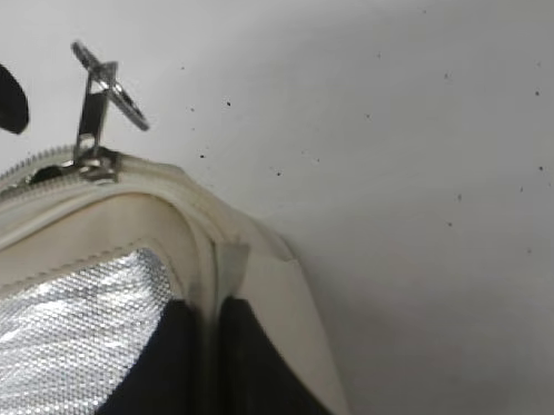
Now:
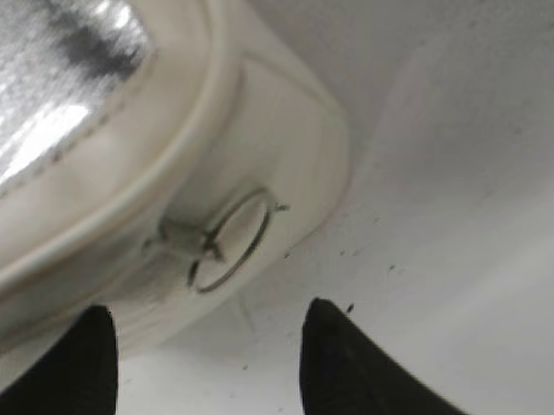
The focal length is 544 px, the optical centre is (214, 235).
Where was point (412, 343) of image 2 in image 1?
out of view
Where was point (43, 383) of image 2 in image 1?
on the gripper
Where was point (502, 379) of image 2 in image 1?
out of view
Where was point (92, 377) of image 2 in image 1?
on the gripper
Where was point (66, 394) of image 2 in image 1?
on the gripper
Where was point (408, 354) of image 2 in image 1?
out of view
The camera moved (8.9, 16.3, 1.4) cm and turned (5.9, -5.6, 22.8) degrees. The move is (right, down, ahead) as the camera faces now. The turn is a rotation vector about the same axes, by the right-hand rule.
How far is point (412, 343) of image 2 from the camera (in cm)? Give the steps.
Match in image 1: out of view, so can't triangulate
Depth ≈ 18.6 cm
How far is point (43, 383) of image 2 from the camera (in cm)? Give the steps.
Match in image 1: it moves with the camera, so can't triangulate
Depth ≈ 8.6 cm
